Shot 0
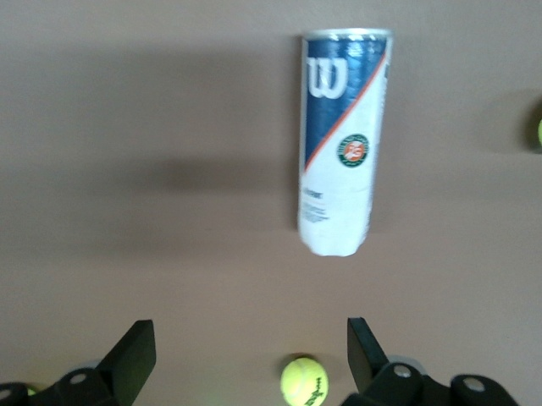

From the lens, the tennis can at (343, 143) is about eleven inches away.
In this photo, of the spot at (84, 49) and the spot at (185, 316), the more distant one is the spot at (185, 316).
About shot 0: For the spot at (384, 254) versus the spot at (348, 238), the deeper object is the spot at (384, 254).
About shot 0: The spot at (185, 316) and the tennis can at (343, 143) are thirteen inches apart.
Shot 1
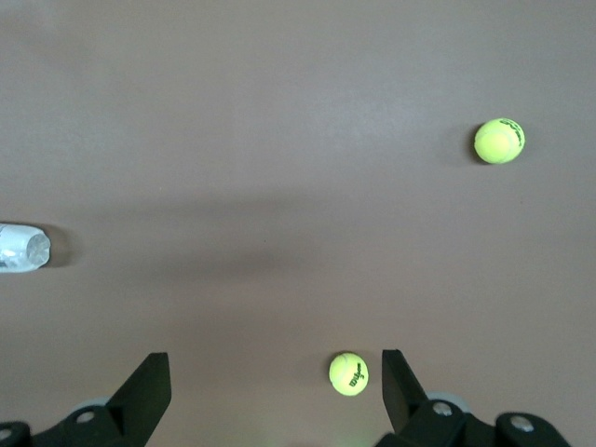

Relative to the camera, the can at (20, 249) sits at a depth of twenty-two inches.
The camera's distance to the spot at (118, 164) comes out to twenty-four inches.
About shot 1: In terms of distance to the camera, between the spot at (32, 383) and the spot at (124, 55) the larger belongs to the spot at (32, 383).
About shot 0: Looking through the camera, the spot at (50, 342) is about nineteen inches away.
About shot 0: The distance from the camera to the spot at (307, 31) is twelve inches.
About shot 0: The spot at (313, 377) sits eighteen inches from the camera.
